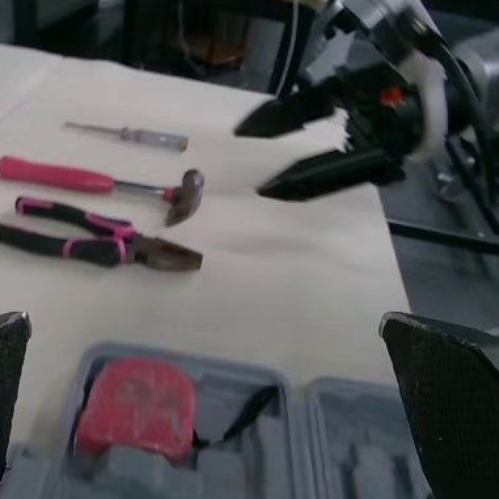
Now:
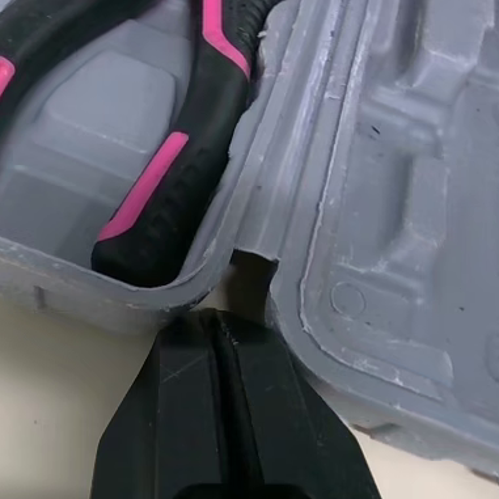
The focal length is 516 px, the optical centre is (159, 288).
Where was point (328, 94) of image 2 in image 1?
out of view
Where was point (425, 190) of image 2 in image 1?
out of view
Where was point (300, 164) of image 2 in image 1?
out of view
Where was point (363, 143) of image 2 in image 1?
out of view
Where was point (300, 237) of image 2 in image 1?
out of view
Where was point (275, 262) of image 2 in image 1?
out of view
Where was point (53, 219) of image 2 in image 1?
out of view
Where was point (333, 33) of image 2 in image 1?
out of view
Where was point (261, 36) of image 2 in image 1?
out of view
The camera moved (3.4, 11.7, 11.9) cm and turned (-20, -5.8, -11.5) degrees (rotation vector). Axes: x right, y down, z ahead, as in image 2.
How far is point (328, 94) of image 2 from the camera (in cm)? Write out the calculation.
In image 1: out of view, so can't triangulate
Depth ≈ 11.0 cm
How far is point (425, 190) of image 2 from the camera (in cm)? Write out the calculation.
In image 1: out of view, so can't triangulate
Depth ≈ 11.5 cm
